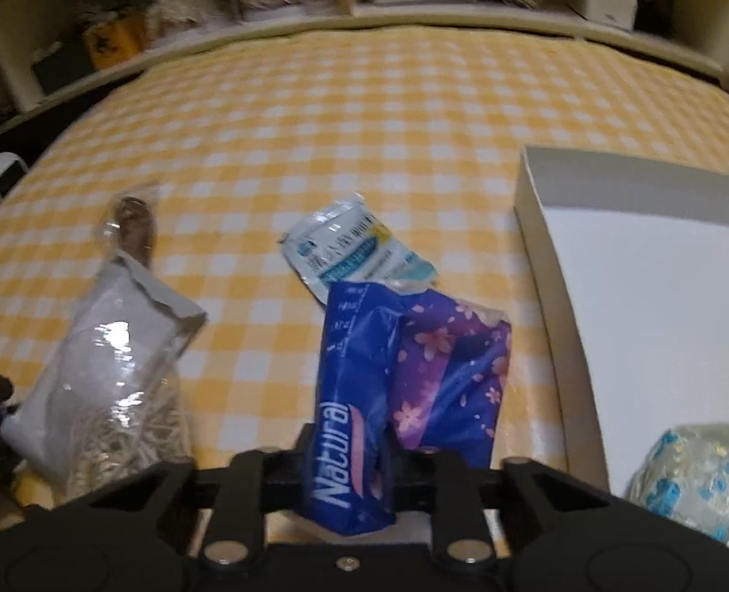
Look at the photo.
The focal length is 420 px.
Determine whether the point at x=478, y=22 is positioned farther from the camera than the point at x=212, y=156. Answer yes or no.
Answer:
Yes.
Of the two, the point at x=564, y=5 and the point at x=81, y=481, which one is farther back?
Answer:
The point at x=564, y=5.
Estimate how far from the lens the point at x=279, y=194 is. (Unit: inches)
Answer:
12.2 inches.
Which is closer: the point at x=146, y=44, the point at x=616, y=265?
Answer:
The point at x=616, y=265.
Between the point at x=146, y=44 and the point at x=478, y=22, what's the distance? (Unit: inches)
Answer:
23.2 inches.
